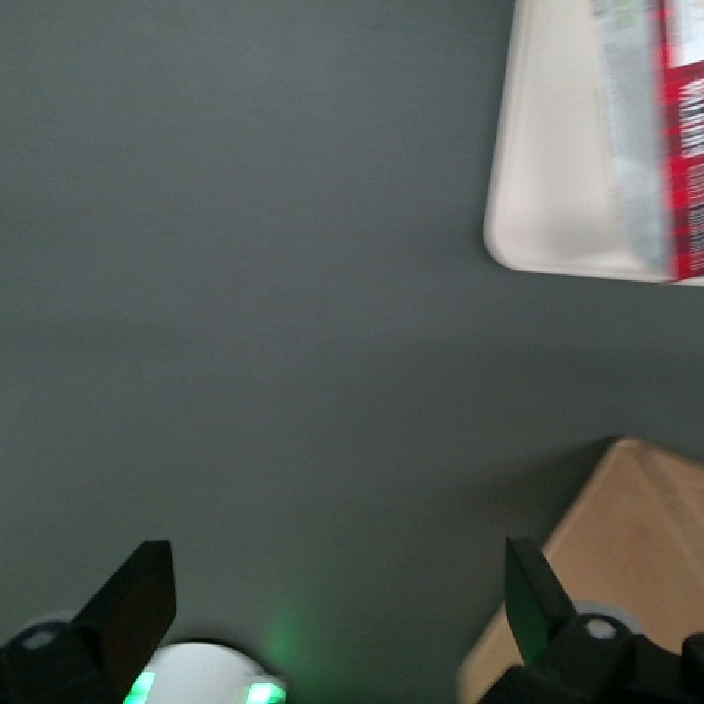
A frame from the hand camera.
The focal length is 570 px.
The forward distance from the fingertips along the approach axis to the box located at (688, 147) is 15 centimetres.
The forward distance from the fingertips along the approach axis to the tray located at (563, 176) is 30 centimetres.
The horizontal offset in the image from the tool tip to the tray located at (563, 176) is 16 centimetres right.
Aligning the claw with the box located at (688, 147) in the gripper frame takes 17 centimetres right and 14 centimetres up.
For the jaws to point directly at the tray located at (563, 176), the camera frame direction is up.
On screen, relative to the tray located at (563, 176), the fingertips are lower.
